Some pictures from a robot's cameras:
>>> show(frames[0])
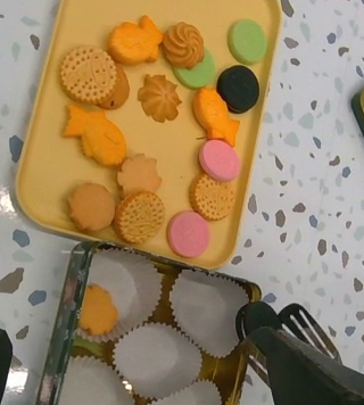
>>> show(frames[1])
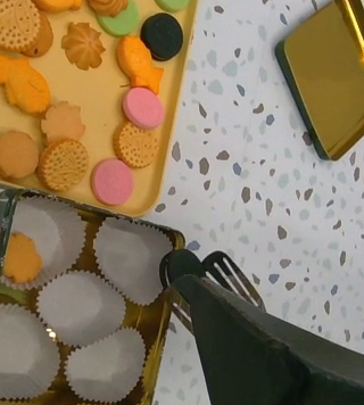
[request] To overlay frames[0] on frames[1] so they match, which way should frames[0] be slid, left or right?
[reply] left
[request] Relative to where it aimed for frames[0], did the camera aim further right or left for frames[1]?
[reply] right
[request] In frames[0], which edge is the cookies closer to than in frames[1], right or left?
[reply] right
